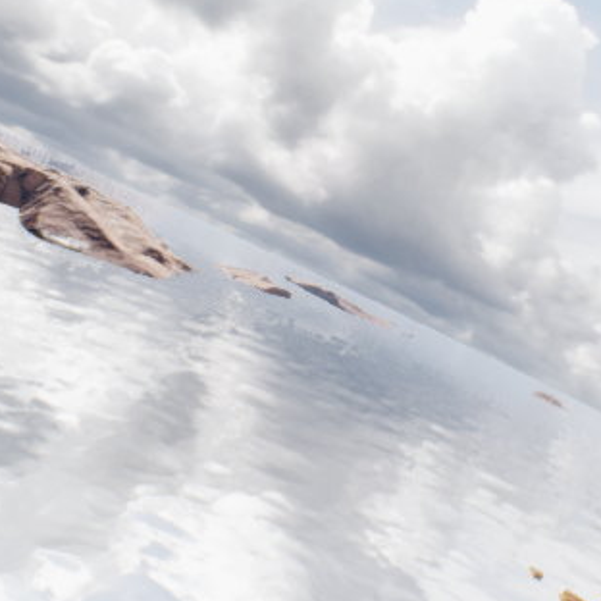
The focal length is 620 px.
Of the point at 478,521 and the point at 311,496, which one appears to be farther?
the point at 478,521

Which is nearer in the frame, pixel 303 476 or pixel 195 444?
pixel 195 444

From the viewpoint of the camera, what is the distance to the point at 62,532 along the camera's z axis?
41420 mm

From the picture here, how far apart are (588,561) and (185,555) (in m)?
59.7

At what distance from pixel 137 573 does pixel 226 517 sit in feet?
38.7

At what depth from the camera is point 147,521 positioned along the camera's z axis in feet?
153

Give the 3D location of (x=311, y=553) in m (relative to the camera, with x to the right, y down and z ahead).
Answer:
(1.26, 18.60, 52.34)

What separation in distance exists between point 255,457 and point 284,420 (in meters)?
16.2

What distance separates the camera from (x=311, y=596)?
153ft

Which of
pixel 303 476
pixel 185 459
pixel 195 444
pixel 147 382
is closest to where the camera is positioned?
pixel 185 459

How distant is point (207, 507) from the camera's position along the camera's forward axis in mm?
52106

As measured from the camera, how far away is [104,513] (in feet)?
149

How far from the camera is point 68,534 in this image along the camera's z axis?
41.5m

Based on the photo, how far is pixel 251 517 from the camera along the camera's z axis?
5383 cm

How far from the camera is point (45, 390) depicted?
5945 centimetres

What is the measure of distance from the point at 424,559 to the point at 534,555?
864 inches

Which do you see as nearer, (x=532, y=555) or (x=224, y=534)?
(x=224, y=534)

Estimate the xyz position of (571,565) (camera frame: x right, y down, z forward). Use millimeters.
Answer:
(32471, 30261, 77840)

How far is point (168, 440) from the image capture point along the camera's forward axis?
60.9 m

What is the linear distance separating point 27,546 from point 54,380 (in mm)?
25502

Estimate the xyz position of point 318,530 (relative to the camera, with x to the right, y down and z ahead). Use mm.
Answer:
(2000, 18449, 56763)

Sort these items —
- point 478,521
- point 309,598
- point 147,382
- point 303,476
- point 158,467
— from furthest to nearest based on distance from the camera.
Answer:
point 478,521, point 147,382, point 303,476, point 158,467, point 309,598

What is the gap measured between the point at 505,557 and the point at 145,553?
1704 inches
